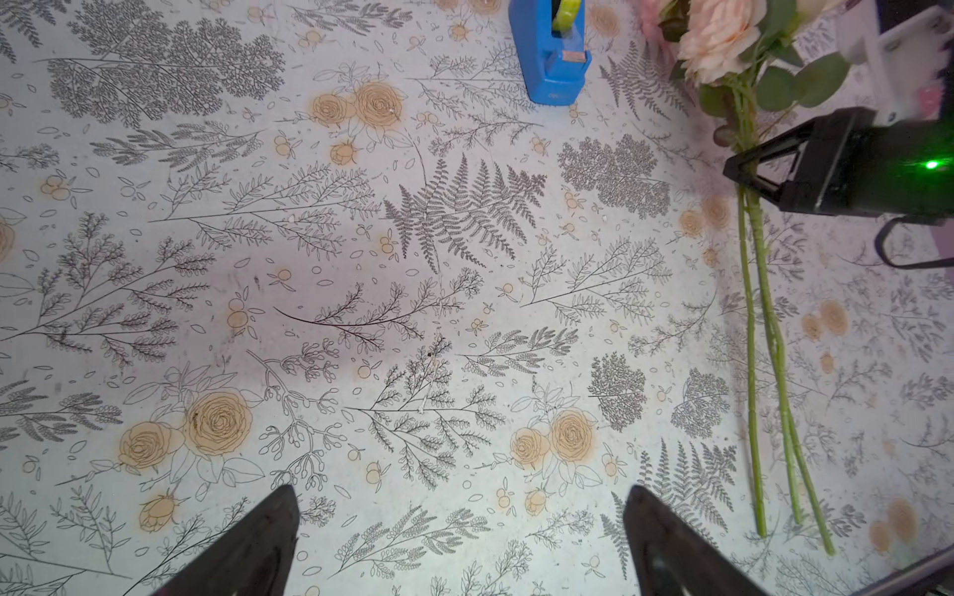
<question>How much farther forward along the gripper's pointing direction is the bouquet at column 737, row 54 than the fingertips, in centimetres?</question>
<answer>The bouquet at column 737, row 54: 28.2 centimetres.</answer>
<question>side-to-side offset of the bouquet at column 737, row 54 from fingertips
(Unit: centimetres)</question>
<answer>Looks like 23.1 centimetres to the right.</answer>
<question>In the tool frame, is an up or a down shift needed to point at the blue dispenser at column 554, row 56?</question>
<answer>Move up.</answer>
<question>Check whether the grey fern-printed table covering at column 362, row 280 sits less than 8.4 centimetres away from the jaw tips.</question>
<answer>No</answer>
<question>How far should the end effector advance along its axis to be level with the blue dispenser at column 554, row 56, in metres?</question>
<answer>0.295 metres forward.</answer>
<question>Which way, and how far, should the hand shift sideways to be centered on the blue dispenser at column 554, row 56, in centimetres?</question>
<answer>It comes to 7.9 centimetres to the right.</answer>
